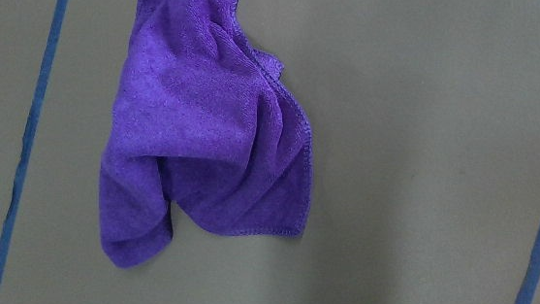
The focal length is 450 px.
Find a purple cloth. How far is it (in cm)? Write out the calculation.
Location: (209, 135)
Endpoints: (116, 95), (291, 95)
Size in the image = 291 − 116 = 175 px
True size ≈ 11.6 cm
Distance = focal length × true size ÷ size in the image = 450 × 11.6 ÷ 175 = 29.8 cm
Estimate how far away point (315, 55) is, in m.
0.328
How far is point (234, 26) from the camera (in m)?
0.335
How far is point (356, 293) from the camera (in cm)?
32.3
